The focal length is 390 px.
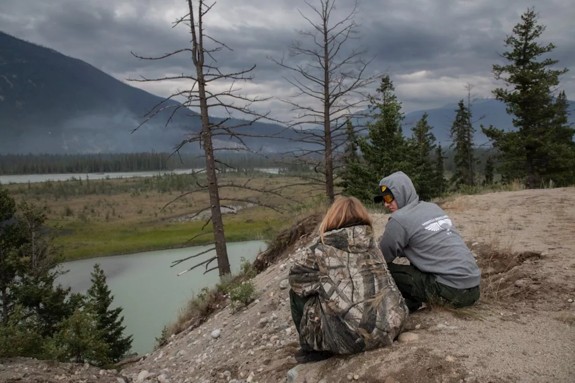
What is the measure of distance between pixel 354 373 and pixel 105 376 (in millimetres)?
4680

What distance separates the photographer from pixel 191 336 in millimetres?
7887

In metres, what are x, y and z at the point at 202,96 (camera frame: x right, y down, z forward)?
(-2.83, -3.16, 12.84)

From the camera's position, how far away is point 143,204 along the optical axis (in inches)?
2901

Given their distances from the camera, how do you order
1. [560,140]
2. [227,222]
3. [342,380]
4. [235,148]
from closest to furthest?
[342,380] → [235,148] → [560,140] → [227,222]

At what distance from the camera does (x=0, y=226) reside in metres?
18.4

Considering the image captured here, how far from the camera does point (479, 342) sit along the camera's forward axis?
3.63m

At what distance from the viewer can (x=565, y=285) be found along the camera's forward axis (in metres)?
4.87

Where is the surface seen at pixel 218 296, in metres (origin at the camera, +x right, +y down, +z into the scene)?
(-1.80, 2.71, 9.99)

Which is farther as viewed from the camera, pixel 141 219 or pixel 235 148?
pixel 141 219

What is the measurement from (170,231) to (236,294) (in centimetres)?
4559

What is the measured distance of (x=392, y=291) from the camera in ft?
11.8

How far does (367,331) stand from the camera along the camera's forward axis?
11.4ft

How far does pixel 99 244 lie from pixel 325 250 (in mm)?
48056

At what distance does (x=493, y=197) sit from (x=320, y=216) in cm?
551

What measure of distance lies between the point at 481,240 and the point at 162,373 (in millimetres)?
6058

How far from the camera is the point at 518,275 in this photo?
213 inches

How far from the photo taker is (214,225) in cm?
1308

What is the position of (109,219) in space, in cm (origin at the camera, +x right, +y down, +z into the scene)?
(-2752, 437, 5969)

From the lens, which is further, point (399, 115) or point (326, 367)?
point (399, 115)

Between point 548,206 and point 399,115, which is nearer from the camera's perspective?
point 548,206

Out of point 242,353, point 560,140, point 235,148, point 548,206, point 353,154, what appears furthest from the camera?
point 560,140

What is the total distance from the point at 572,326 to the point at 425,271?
1.50 m
